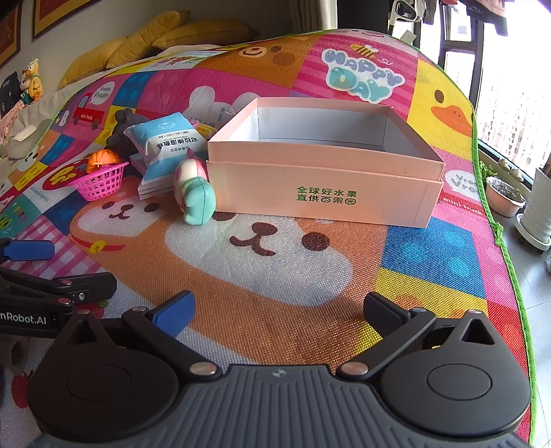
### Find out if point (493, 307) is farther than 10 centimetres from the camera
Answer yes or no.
Yes

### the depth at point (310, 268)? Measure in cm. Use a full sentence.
Looking through the camera, point (310, 268) is about 17.6 centimetres away.

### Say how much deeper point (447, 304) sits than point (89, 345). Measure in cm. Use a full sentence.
Along the optical axis, point (447, 304) is offset behind point (89, 345) by 9.3 centimetres.

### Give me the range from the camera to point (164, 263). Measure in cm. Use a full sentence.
From the lens, point (164, 263) is about 17.7 centimetres away.

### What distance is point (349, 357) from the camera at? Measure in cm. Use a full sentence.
In camera coordinates, point (349, 357) has a depth of 12.4 centimetres.

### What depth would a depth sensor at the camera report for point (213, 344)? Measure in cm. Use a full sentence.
The range from the camera to point (213, 344) is 13.0 centimetres.

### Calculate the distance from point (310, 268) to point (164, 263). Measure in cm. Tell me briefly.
Straight-line distance, point (310, 268) to point (164, 263): 10.7 centimetres.

